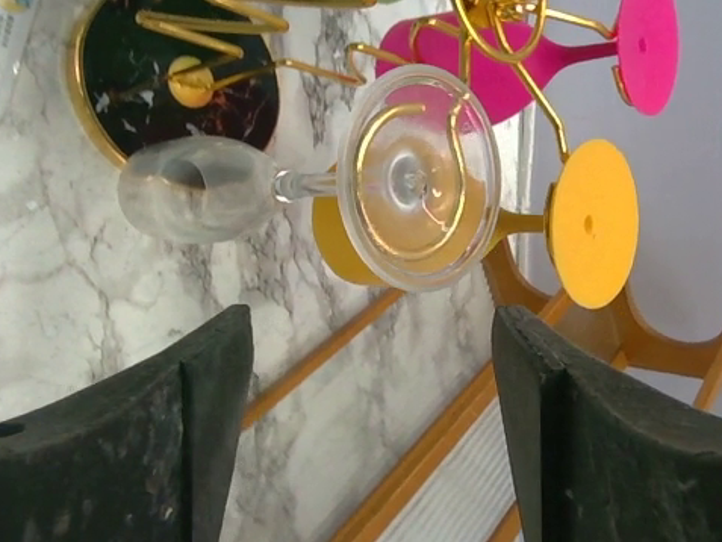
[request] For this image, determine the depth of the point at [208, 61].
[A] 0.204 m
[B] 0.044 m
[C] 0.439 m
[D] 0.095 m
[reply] C
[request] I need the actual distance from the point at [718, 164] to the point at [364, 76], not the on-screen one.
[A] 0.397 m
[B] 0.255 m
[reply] A
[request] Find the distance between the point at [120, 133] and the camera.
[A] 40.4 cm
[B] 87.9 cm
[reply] A
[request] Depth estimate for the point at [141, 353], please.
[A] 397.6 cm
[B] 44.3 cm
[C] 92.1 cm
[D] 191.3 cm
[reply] B
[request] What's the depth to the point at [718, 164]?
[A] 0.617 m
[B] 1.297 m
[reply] A
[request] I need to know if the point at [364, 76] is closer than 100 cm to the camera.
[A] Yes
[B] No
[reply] A
